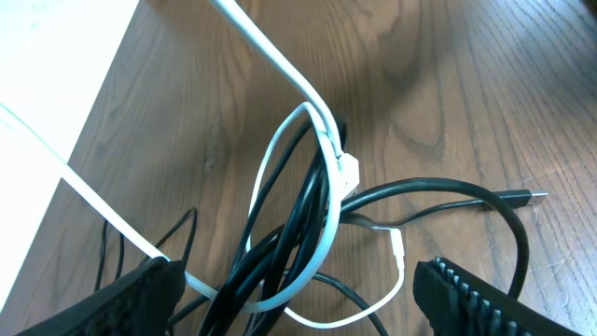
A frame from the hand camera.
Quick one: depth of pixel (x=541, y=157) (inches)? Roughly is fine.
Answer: 10
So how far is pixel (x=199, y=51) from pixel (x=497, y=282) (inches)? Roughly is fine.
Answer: 21
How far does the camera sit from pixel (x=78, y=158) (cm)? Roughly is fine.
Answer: 51
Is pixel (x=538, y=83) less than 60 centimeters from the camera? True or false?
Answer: True
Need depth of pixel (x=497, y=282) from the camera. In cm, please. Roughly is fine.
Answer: 22
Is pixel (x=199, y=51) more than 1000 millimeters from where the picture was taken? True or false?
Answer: False
